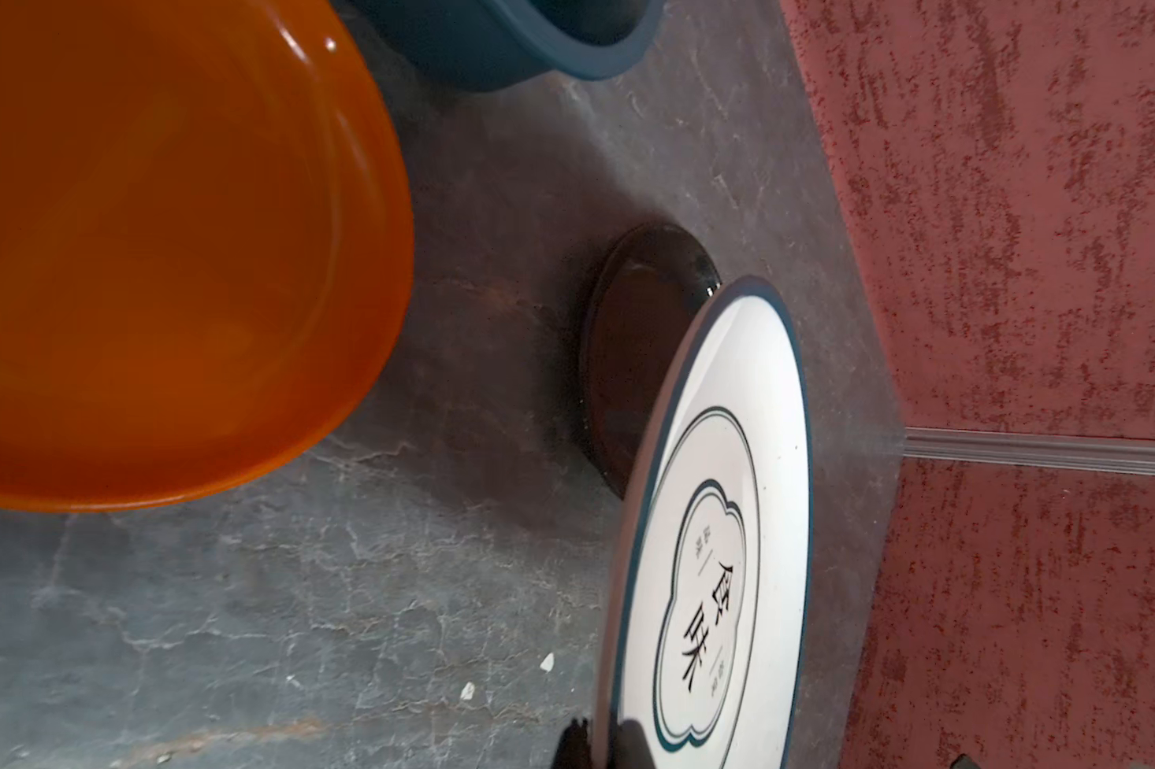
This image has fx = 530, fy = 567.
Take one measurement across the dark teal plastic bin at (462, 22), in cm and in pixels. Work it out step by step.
Physical size ≈ 9.0 cm
Edge pixels: (383, 36), (653, 36)
Apparent size = 653 - 383 = 270 px
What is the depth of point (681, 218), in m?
0.329
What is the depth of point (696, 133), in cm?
33.4
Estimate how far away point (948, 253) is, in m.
0.570
